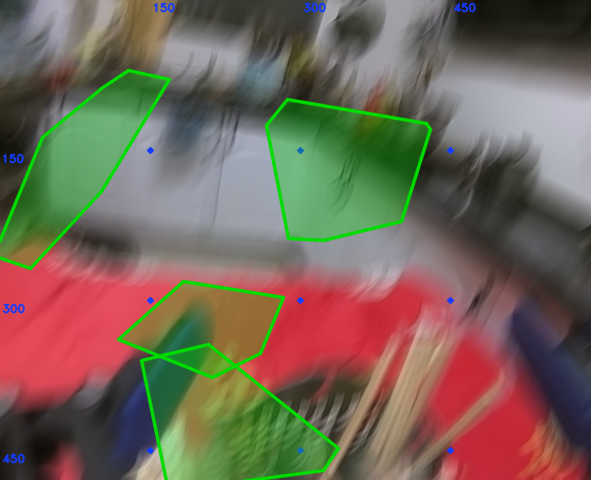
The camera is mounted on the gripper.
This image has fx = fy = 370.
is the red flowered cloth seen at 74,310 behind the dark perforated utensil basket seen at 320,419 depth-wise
Yes
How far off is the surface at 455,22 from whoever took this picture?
Approximately 134 centimetres.
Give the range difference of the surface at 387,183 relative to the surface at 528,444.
64 centimetres farther.
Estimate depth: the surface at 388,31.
The camera is 195 centimetres from the surface at 388,31.
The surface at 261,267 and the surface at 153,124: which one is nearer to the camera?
It's the surface at 153,124.
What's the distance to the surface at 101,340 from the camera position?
Around 41 centimetres.
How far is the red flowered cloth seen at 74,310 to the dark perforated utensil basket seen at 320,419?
roughly 37 centimetres
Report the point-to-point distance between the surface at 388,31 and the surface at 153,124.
Somewhere around 151 centimetres.
